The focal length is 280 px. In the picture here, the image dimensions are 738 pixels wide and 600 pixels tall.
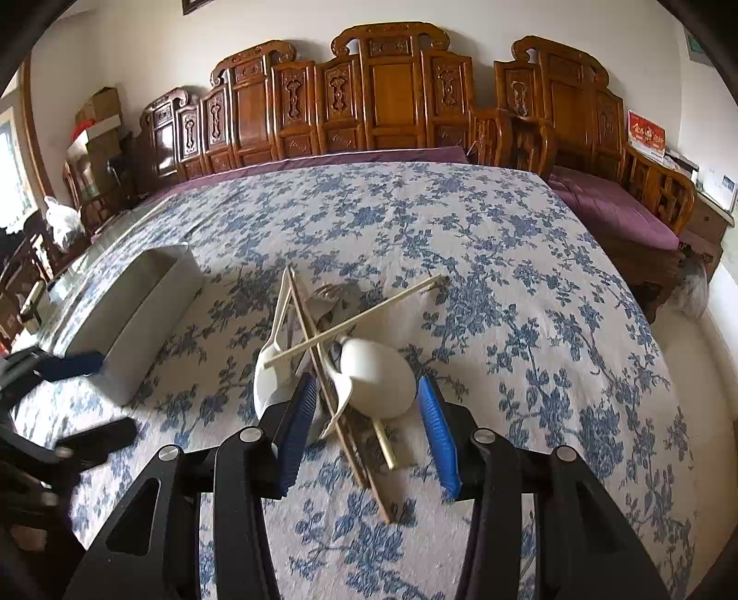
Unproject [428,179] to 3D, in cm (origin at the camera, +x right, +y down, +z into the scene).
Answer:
(11.6, -24.9, 48.7)

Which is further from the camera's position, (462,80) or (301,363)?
(462,80)

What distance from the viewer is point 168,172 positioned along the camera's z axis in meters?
1.319

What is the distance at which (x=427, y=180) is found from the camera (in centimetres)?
48.4

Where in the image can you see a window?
(8,162)

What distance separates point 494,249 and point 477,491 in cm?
30.7

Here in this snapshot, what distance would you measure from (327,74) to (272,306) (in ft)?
4.127

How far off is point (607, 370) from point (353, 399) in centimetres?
22.1

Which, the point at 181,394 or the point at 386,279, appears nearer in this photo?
the point at 181,394

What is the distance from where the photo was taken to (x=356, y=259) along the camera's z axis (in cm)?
32.0

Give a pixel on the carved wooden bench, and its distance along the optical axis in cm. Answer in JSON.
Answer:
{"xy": [391, 92], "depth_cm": 95.1}

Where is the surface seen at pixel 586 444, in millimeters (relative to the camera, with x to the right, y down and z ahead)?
(159, 97, 144)

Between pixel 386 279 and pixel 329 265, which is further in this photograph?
pixel 329 265

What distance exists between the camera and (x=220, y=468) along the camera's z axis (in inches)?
2.38

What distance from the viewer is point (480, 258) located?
300mm

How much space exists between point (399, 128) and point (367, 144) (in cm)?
16.1

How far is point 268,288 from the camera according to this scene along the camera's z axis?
0.300 m

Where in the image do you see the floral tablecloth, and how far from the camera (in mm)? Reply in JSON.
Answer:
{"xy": [507, 277], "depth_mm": 277}

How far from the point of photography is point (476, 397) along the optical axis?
0.188 metres

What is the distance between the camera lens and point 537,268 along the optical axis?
0.283m
